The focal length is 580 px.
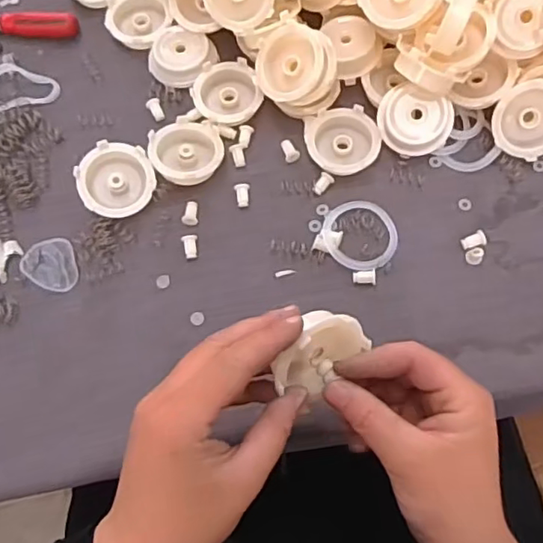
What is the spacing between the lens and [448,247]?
0.413 metres

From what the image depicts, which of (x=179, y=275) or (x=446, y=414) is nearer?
(x=446, y=414)

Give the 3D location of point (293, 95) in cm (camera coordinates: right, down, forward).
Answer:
(1.6, -12.8, 42.0)

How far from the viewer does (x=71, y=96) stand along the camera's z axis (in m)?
0.463

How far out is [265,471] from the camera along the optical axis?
265mm

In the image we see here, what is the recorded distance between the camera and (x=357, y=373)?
0.286 m

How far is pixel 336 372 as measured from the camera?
287 mm

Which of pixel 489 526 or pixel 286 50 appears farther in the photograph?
pixel 286 50

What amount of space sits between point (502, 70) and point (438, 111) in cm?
6.2

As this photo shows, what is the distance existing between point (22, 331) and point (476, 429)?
298mm

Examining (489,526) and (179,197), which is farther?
(179,197)

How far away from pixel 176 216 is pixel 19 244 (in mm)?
115

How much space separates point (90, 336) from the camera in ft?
1.312

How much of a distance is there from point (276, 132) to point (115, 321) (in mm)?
187

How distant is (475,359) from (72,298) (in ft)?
0.911

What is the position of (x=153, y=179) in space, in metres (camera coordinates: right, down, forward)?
(-0.085, -0.066, 0.420)

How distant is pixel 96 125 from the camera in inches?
17.83

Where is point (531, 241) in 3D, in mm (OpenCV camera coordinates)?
(187, -22, 416)

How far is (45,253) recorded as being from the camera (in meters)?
0.415

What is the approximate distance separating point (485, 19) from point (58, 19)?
1.080 feet

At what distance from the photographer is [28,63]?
1.556 ft
